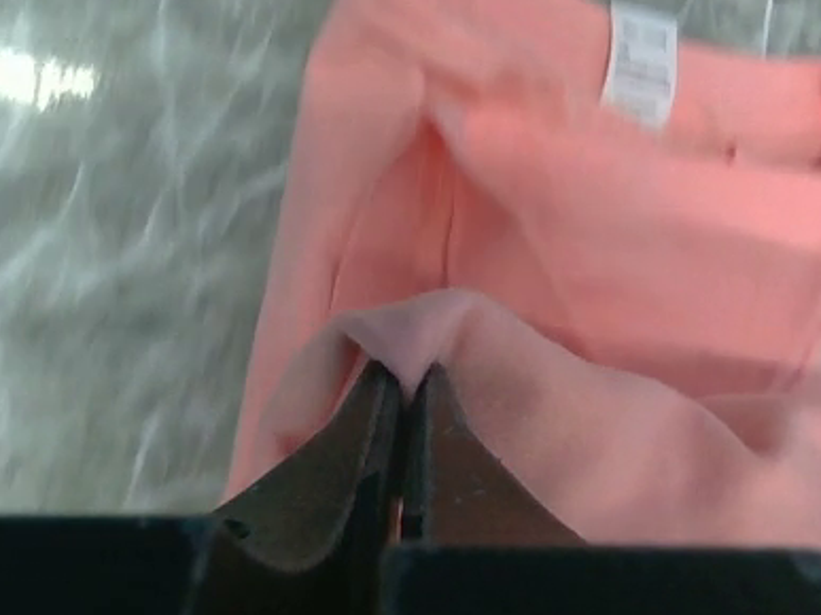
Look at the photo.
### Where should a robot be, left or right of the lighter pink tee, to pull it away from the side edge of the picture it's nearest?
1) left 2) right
1

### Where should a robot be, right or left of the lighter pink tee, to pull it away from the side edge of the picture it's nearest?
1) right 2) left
2

